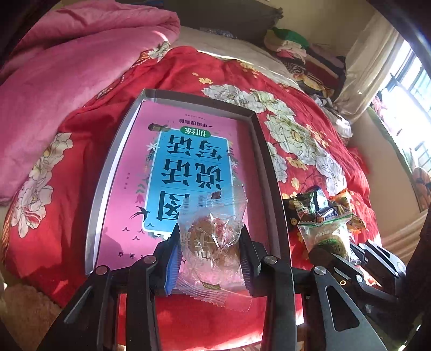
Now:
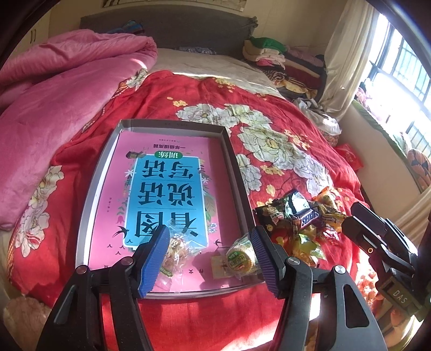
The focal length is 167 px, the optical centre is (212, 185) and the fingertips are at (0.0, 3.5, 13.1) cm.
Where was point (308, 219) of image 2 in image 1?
[329, 217]
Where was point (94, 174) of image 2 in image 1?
[112, 145]
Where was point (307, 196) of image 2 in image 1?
[326, 195]
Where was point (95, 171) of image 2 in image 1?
[113, 142]
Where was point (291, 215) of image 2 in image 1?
[316, 212]
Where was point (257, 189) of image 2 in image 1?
[283, 181]
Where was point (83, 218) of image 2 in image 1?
[97, 196]
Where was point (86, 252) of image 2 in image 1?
[98, 235]
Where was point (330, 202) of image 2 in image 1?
[347, 204]
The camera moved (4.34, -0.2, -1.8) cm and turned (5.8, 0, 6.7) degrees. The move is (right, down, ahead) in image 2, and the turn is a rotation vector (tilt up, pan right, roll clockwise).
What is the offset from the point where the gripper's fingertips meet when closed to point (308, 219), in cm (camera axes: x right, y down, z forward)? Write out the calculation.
In image 1: (329, 217)
Lens distortion: too large to triangulate
Depth ≈ 23.2 cm
Right of the camera ≈ 15.4 cm
Down from the camera ≈ 5.5 cm
From the fingertips = (right, down, depth) - fingertips = (15.4, 5.5, 23.2) - (0.0, 3.5, 13.1) = (15.4, 2.0, 10.1) cm
Between the fingers? no
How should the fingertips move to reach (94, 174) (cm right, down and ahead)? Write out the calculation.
In image 1: (112, 145)
Lens distortion: too large to triangulate
Depth ≈ 20.0 cm
Right of the camera ≈ -17.2 cm
Down from the camera ≈ -1.6 cm
From the fingertips = (right, down, depth) - fingertips = (-17.2, -1.6, 20.0) - (0.0, 3.5, 13.1) = (-17.2, -5.1, 6.9) cm
Between the fingers? no
